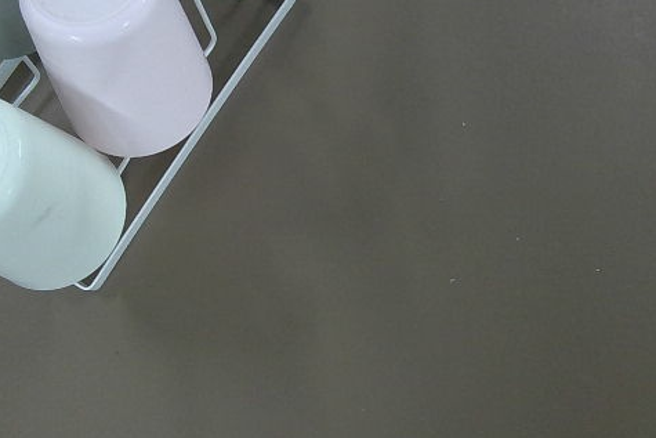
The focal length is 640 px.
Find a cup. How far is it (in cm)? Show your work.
Location: (116, 43)
Edge pixels: (48, 71), (183, 10)
Size in the image = √((183 - 48)² + (71 - 10)²) = 148 px
Physical size ≈ 6.2 cm
Depth = focal length × physical size / size in the image = 640 × 6.2 / 148 = 26.8 cm
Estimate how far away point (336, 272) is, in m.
0.384
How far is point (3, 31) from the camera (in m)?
0.304
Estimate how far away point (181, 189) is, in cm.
39.8
